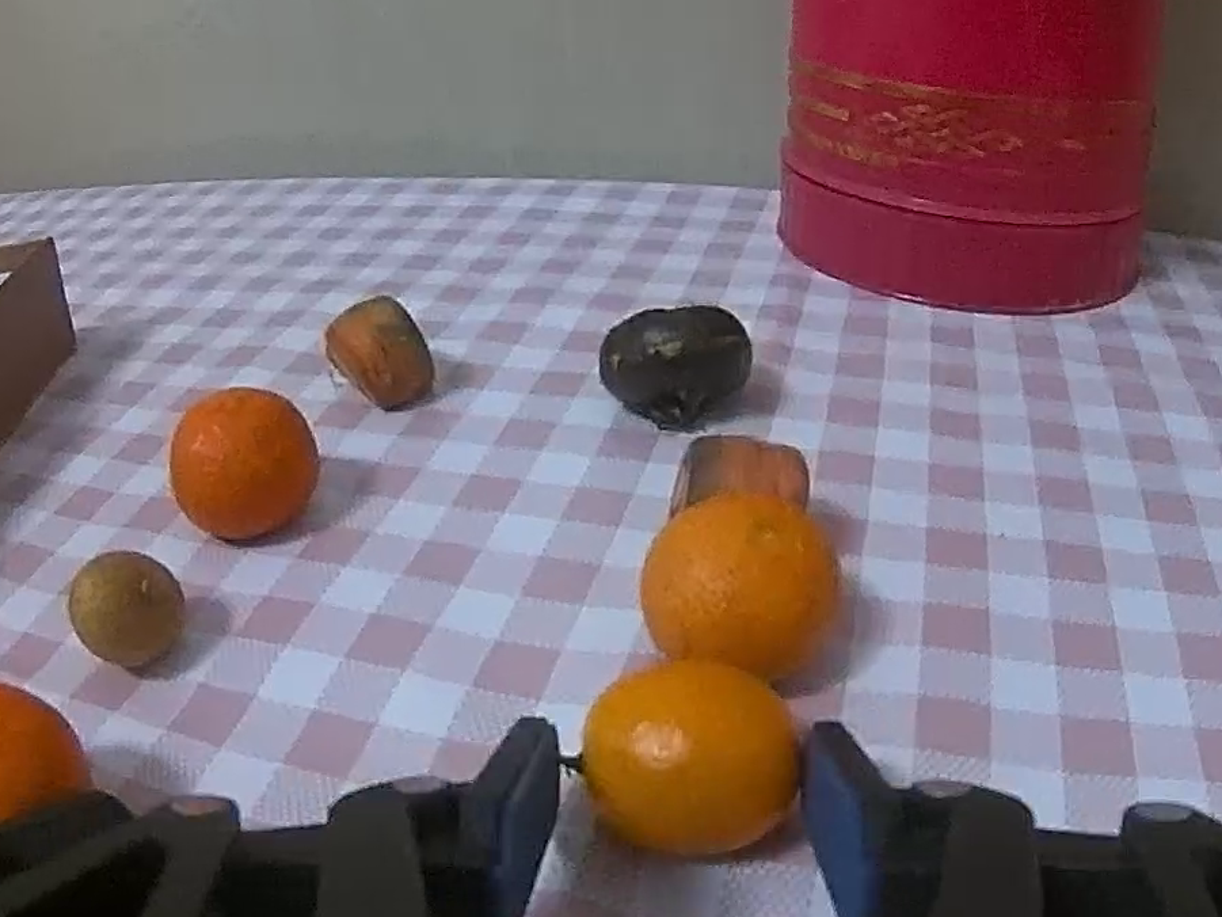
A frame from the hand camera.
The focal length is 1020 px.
Q: which direction in depth does the dark fruit located at 673,365 travel to get to the small orange located at 741,579: farther from the camera or closer to it?
(a) farther
(b) closer
A: b
Q: At a 0.07 metres opening, is the dark fruit located at 673,365 narrow enough for the gripper fingers?
(a) Yes
(b) No
A: a
Q: To reach the dark fruit located at 673,365 in this image, which way should the small orange located at 741,579 go vertically?
(a) down
(b) up
A: b
